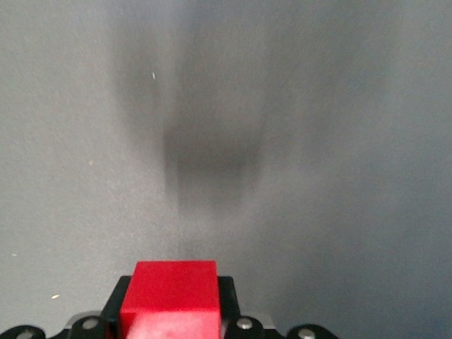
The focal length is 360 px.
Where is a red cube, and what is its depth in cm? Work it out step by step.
Location: (169, 333)
Edge pixels: (120, 325), (220, 325)
Apparent size = 220 - 120 = 100 px
Physical size ≈ 3.3 cm
Depth = focal length * physical size / apparent size = 360 * 3.3 / 100 = 11.9 cm
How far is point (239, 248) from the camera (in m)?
0.220
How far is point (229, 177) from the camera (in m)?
0.205
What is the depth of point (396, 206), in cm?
20.9
